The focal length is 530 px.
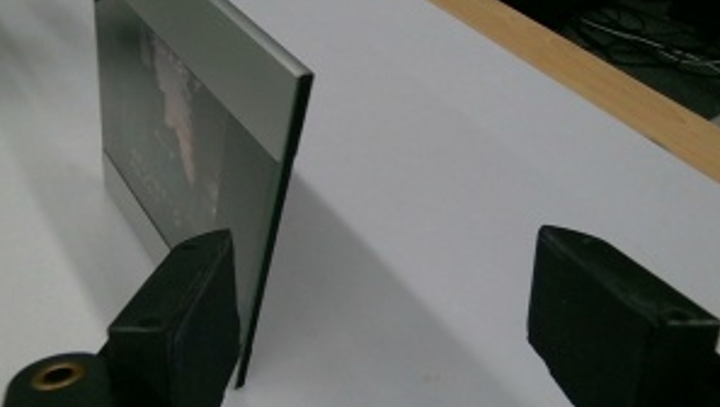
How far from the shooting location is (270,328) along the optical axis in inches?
10.16

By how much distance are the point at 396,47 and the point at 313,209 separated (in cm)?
19.1

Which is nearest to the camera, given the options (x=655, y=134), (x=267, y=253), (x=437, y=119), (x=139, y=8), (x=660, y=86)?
(x=267, y=253)

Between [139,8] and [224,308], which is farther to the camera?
[139,8]

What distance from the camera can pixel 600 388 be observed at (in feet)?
0.26

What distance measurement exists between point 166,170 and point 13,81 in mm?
225

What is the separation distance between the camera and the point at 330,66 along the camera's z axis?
0.41 metres

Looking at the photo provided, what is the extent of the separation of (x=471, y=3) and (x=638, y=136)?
234mm

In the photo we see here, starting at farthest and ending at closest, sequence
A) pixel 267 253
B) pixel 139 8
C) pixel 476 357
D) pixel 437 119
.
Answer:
pixel 437 119, pixel 476 357, pixel 139 8, pixel 267 253

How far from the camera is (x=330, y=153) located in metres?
0.35

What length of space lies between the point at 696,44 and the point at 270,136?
2257 mm

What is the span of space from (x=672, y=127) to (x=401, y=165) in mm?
244

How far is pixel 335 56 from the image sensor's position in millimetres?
423

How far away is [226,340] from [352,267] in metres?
0.20

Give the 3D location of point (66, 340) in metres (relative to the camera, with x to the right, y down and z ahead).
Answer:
(-0.141, 0.066, 0.244)

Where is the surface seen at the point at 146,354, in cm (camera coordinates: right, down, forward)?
(-2.7, 1.9, 6.5)

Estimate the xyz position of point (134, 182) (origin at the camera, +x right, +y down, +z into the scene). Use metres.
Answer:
(-0.117, -0.011, 0.268)

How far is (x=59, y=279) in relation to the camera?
26.5 centimetres

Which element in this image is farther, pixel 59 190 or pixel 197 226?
pixel 59 190

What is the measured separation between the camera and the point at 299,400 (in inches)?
9.25

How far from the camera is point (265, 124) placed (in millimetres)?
158

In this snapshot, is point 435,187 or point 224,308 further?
point 435,187

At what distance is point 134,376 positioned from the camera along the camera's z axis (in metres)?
0.07
